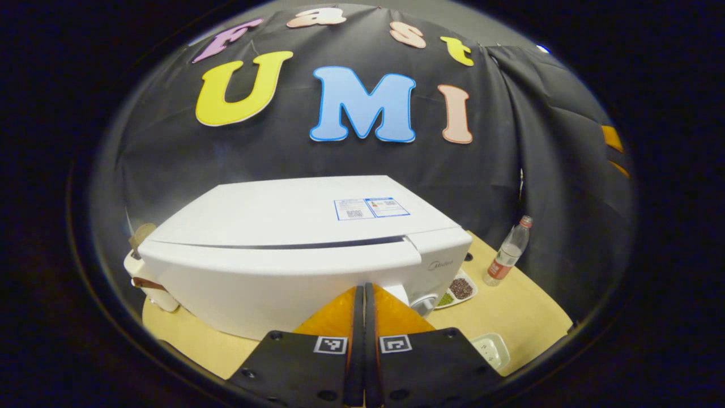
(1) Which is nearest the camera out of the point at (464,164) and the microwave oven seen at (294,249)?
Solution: the microwave oven seen at (294,249)
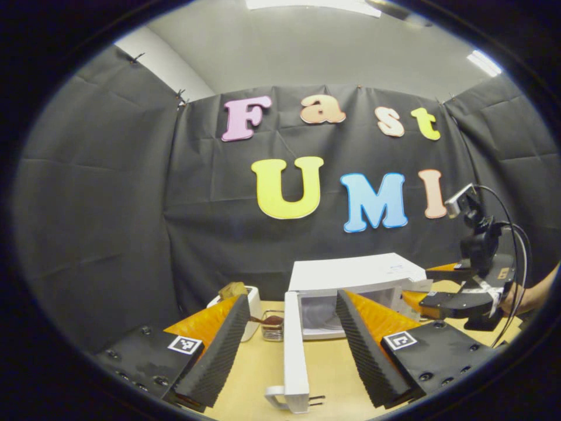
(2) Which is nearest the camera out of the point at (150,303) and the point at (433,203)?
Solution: the point at (150,303)
